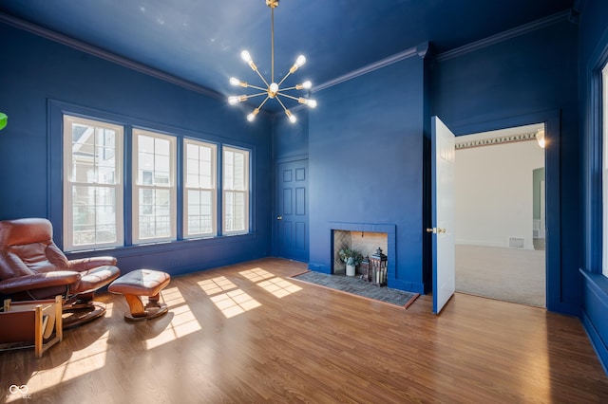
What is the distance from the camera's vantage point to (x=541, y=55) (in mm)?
3000

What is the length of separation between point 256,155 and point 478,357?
4.91 meters

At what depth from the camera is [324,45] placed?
3518 mm

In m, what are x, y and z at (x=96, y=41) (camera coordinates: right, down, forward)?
(-2.72, -2.11, 3.39)

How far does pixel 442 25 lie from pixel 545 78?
1.33 metres

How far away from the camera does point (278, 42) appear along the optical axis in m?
3.40

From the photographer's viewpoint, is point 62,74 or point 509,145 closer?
point 62,74

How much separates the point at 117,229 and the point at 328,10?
4.05 metres

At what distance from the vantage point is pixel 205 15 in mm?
2924

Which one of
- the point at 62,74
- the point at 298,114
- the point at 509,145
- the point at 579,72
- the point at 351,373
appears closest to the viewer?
the point at 351,373

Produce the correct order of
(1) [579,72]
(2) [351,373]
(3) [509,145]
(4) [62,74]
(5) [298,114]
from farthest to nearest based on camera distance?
1. (3) [509,145]
2. (5) [298,114]
3. (4) [62,74]
4. (1) [579,72]
5. (2) [351,373]

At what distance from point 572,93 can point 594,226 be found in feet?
5.08

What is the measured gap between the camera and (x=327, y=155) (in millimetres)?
4582

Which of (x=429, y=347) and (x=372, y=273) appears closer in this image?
(x=429, y=347)

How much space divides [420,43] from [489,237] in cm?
648

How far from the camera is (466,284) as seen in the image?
152 inches

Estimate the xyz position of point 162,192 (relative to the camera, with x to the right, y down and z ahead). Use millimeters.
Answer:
(-2360, -151, 4332)

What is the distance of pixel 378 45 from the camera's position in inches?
137

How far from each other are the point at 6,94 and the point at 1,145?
0.60 metres

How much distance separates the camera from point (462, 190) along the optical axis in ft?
26.7

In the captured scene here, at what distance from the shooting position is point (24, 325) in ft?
6.77

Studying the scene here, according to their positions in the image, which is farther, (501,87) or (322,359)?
(501,87)

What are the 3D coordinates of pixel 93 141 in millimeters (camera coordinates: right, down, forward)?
(-2966, -850, 3650)
